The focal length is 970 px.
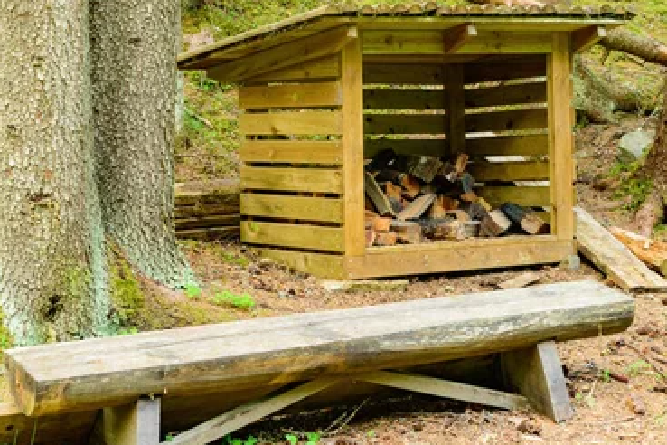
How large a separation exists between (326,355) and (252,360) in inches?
13.1

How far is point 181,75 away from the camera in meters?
9.73

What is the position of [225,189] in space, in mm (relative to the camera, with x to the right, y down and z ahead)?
(-888, -274, 7906)

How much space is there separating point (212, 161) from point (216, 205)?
1.12m

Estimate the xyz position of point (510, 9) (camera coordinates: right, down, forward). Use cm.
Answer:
(124, -150, 697)

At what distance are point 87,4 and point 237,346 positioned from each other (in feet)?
7.04

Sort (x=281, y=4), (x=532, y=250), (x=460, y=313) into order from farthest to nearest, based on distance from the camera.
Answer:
(x=281, y=4) > (x=532, y=250) > (x=460, y=313)

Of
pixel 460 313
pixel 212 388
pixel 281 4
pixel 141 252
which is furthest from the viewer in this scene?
pixel 281 4

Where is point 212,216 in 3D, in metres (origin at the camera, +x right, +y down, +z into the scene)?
(-0.99, -0.05, 7.88)

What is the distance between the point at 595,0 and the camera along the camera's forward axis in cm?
1328

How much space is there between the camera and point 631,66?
1225cm

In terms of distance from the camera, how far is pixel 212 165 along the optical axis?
8.85m

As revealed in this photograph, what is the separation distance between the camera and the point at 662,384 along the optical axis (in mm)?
5121

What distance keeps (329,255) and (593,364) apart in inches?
92.5

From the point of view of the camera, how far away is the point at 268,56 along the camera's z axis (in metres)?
7.63

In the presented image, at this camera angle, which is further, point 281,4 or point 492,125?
point 281,4

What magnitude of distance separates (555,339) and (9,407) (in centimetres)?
257

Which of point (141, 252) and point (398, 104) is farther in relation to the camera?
point (398, 104)

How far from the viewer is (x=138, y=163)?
5.52 m

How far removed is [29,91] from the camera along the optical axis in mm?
4601

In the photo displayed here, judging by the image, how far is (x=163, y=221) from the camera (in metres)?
5.64

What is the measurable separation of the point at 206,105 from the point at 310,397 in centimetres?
589

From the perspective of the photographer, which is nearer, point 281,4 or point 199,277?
point 199,277
